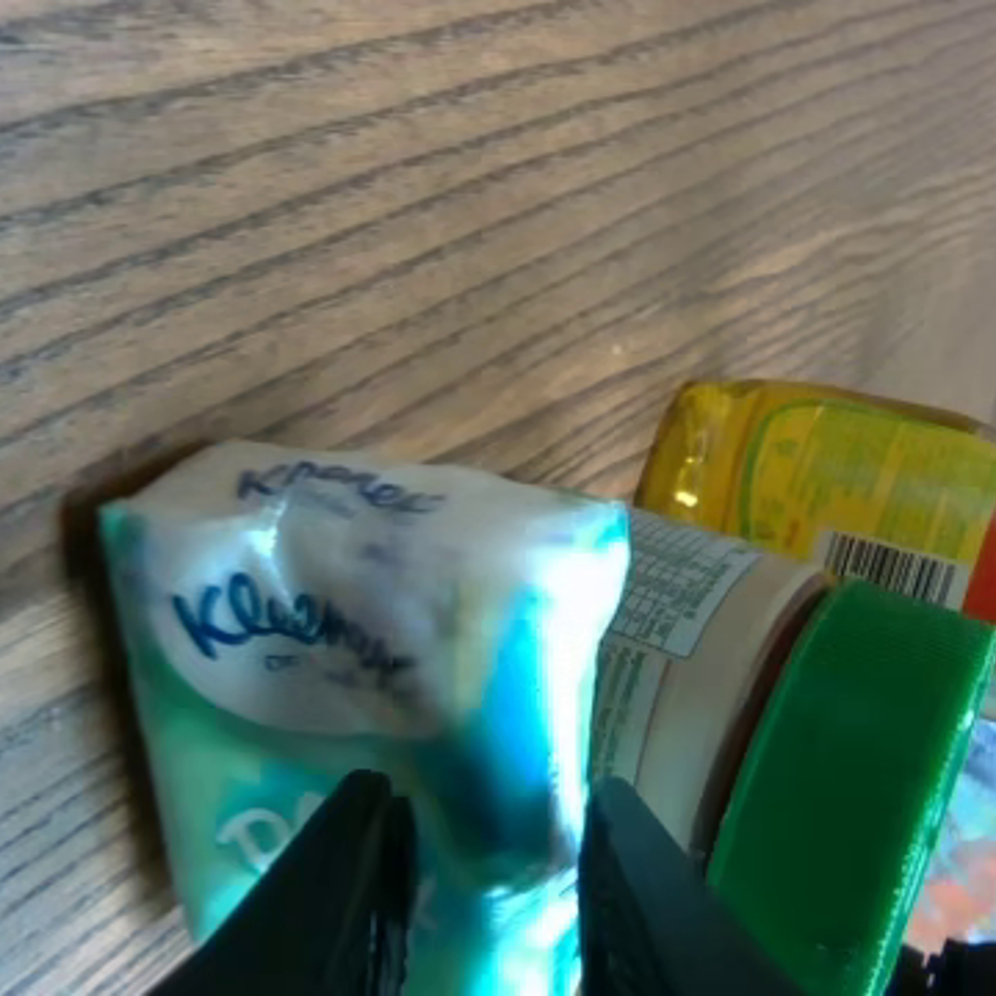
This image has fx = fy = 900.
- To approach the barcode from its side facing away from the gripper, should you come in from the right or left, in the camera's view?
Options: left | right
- right
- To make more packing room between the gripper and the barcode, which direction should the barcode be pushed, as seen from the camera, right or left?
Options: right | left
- right
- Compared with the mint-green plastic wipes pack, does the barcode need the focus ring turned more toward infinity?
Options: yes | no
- yes
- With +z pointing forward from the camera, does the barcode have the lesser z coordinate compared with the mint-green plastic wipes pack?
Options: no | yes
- no
